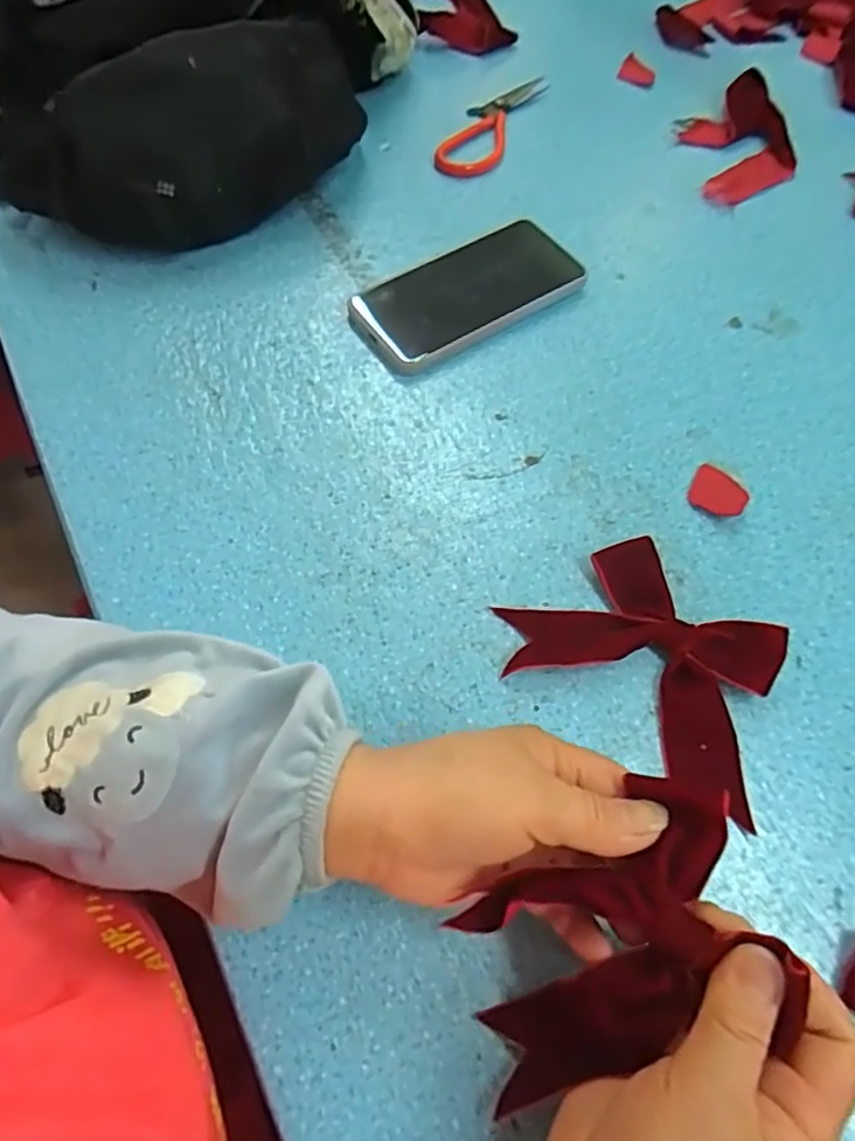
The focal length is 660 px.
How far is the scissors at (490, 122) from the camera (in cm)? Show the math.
Edges: (537, 77), (453, 178)
Physical size across the line of sight ≈ 11.4 cm
Size in pixels = sqrt((537 - 453)^2 + (178 - 77)^2) = 131 px
Distance from the camera = focal length * physical size / size in pixels = 660 * 11.4 / 131 = 57.4 cm
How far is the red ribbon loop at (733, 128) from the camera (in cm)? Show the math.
Edges: (735, 79), (785, 182)
Physical size across the line of sight ≈ 9.9 cm
Size in pixels = sqrt((785 - 735)^2 + (182 - 79)^2) = 114 px
Distance from the camera = focal length * physical size / size in pixels = 660 * 9.9 / 114 = 57.3 cm
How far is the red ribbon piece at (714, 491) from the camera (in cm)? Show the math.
Edges: (691, 479), (745, 509)
Physical size across the line of sight ≈ 3.8 cm
Size in pixels = sqrt((745 - 691)^2 + (509 - 479)^2) = 62 px
Distance from the camera = focal length * physical size / size in pixels = 660 * 3.8 / 62 = 40.5 cm
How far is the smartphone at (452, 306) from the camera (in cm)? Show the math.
Edges: (368, 345), (563, 248)
Physical size across the line of sight ≈ 15.6 cm
Size in pixels = sqrt((563 - 368)^2 + (345 - 248)^2) = 218 px
Distance from the camera = focal length * physical size / size in pixels = 660 * 15.6 / 218 = 47.2 cm
